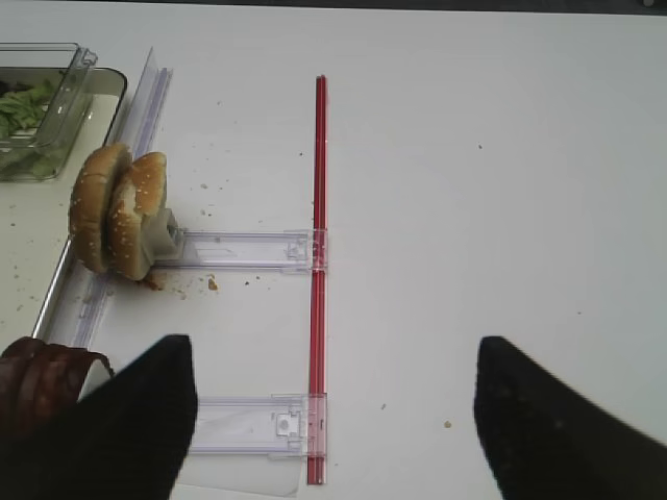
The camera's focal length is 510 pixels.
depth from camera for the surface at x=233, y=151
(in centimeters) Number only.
47.2
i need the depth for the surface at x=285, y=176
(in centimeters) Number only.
45.6
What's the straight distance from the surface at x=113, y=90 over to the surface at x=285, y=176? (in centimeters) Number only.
20.4
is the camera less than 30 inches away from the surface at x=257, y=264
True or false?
true
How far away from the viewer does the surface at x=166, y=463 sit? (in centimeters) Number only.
10.2
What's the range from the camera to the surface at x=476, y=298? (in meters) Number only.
0.387
